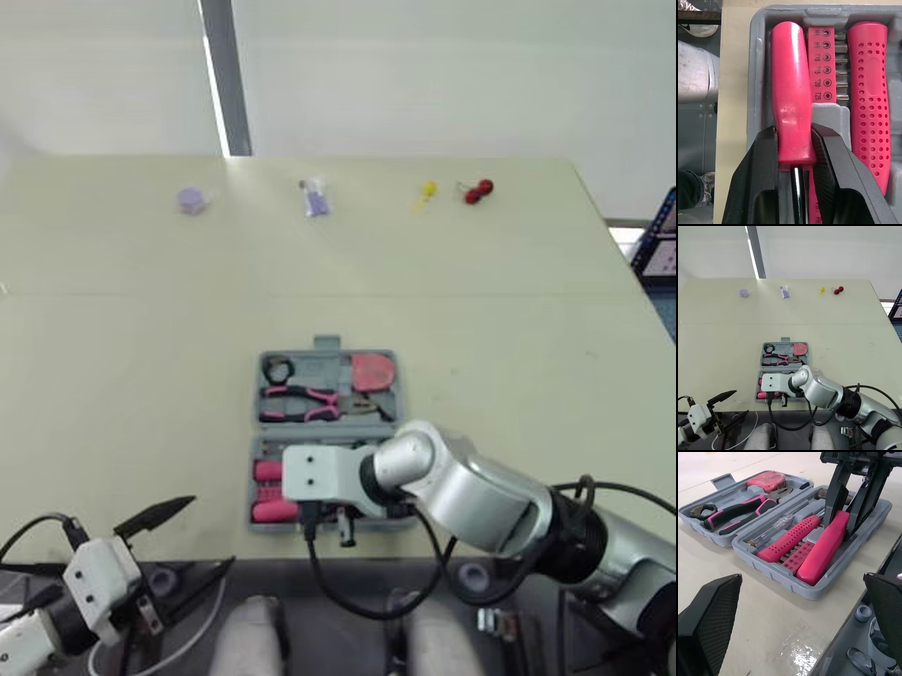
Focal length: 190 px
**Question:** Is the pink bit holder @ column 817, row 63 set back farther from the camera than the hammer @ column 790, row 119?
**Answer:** yes

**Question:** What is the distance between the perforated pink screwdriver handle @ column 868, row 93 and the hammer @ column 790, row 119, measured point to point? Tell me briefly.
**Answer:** Straight line: 0.053 m.

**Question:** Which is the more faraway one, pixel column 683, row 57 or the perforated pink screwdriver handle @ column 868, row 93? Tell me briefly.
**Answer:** Pixel column 683, row 57 lies farther out.

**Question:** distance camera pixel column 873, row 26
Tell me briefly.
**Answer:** It's about 0.118 m away.

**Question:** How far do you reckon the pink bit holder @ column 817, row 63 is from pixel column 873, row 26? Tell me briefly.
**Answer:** 0.039 m

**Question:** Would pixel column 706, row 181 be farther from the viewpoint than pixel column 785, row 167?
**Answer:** yes

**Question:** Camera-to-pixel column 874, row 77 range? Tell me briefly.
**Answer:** I'd say 0.116 m.

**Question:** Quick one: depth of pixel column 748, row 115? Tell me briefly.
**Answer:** It's about 0.108 m away.

